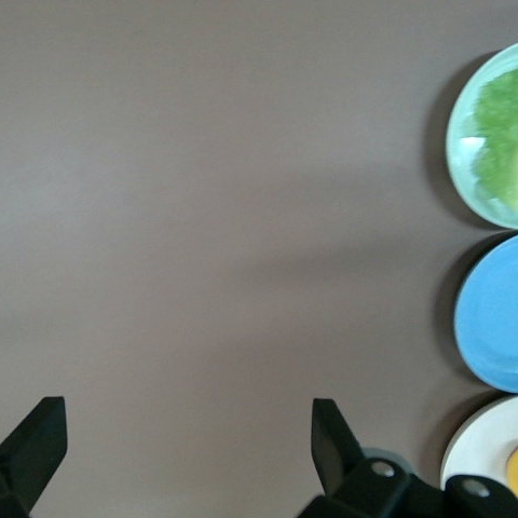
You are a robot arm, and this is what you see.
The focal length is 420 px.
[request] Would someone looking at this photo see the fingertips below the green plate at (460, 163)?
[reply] yep
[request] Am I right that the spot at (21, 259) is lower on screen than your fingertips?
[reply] nope
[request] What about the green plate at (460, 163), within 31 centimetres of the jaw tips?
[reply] nope
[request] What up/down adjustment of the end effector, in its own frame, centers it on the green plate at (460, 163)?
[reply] 14.7 centimetres up
